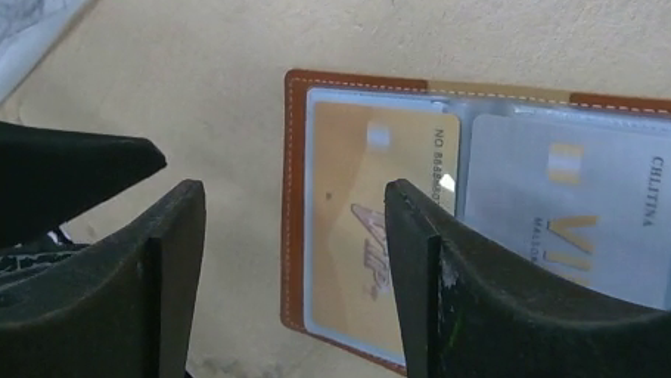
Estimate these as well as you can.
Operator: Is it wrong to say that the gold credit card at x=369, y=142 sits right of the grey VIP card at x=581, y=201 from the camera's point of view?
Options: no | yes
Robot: yes
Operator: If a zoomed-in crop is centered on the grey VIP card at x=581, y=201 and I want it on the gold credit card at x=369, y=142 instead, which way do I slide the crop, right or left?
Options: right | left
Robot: left
